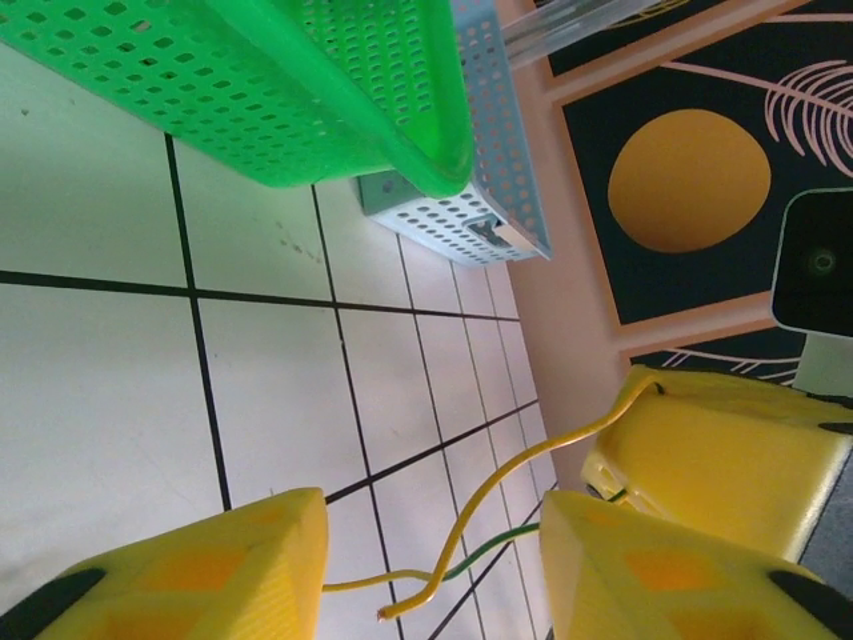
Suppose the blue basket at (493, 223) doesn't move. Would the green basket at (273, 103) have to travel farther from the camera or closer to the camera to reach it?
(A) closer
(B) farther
B
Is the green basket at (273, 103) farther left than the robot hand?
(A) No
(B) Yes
B
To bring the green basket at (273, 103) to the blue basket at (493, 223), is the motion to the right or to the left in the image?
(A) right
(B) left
A
